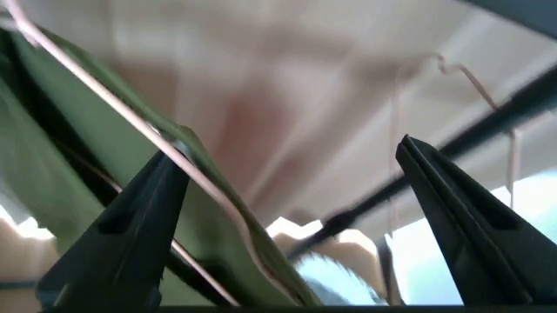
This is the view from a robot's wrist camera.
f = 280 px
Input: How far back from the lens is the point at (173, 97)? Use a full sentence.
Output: From where the picture was taken, the point at (173, 97) is about 0.445 m away.
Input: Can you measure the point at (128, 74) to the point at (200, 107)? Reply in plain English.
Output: Straight-line distance, the point at (128, 74) to the point at (200, 107): 0.121 m.
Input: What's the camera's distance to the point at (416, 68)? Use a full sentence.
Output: The z-distance from the camera to the point at (416, 68) is 0.481 m.
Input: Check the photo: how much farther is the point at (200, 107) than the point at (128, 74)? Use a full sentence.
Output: Taking the point at (128, 74) as the reference, the point at (200, 107) is farther away by 0.085 m.
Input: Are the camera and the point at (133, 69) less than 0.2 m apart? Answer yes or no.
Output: No
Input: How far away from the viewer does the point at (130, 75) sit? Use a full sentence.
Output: The distance between the camera and the point at (130, 75) comes out to 0.395 m.
